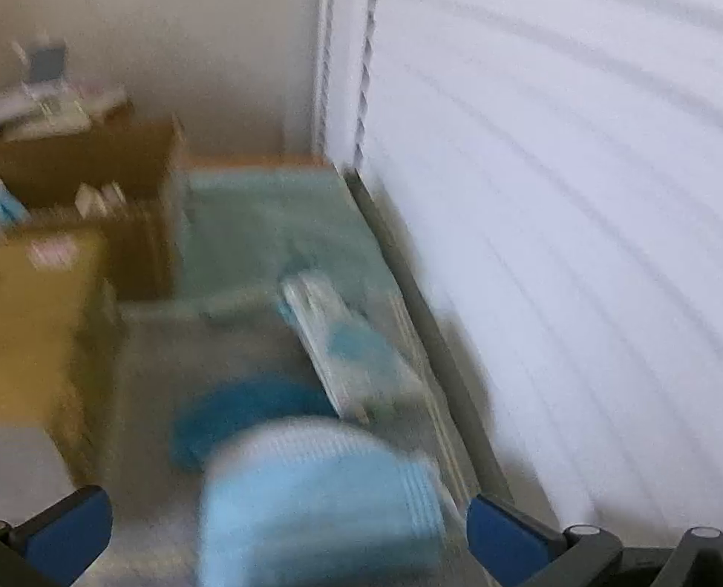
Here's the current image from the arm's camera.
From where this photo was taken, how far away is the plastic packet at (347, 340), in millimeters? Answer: 238 mm
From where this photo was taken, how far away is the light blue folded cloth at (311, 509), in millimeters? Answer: 165 mm
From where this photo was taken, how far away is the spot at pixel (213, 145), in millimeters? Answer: 996 mm
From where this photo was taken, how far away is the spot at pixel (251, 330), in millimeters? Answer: 282 mm
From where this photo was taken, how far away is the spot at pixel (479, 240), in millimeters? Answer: 270 mm
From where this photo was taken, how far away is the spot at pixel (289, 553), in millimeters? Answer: 155 mm
